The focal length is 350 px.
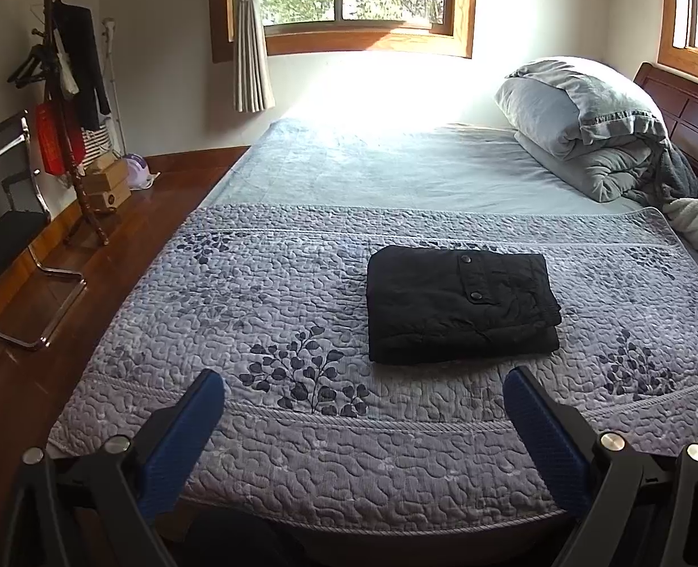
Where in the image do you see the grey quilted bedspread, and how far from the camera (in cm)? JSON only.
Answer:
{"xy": [308, 429], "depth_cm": 45.4}

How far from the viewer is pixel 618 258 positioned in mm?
722

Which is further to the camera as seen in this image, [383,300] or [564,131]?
[564,131]

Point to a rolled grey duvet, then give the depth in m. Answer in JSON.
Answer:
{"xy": [586, 122], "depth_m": 0.901}

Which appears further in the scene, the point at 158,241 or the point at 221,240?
the point at 158,241

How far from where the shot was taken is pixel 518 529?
34.1 centimetres

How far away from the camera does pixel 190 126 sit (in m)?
2.165

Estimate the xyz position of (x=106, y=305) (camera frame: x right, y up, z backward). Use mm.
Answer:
(-1153, -116, -1350)

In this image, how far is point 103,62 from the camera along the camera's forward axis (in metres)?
1.598

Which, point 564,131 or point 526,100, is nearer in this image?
point 564,131

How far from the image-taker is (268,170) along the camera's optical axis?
3.782 ft

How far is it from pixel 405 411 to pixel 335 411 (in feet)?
0.332

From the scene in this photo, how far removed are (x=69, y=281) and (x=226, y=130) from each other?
1.474 m

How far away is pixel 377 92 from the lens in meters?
1.983

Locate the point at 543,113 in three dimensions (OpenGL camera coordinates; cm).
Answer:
(76.1, 66.2, -107.8)

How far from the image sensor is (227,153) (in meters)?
2.292

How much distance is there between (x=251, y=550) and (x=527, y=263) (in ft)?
2.072

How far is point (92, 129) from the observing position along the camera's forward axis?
1.410 m

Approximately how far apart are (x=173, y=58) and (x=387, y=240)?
220.4cm

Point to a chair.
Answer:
[1, 224]
